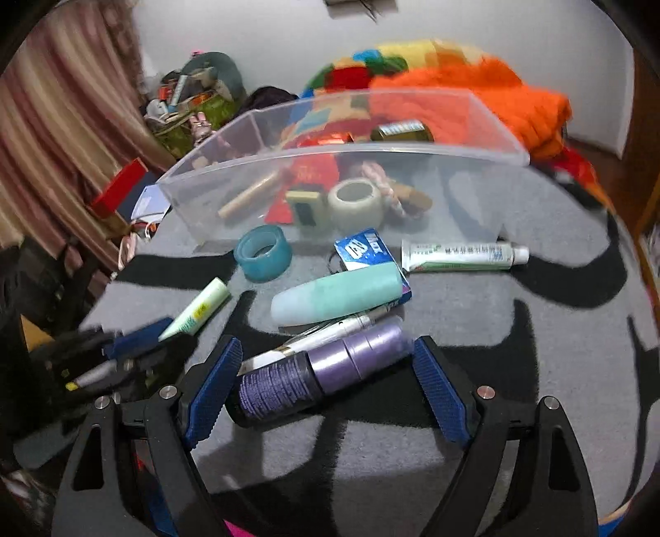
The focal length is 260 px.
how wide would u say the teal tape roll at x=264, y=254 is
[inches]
About 1.5 in across.

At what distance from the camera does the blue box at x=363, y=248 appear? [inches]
Depth: 5.9 in.

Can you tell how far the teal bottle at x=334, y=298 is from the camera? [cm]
About 12.7 cm.

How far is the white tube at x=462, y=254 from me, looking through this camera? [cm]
Its depth is about 13.4 cm.

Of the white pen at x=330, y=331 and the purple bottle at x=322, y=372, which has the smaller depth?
The purple bottle is nearer.

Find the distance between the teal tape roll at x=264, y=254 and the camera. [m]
0.164 m or so.

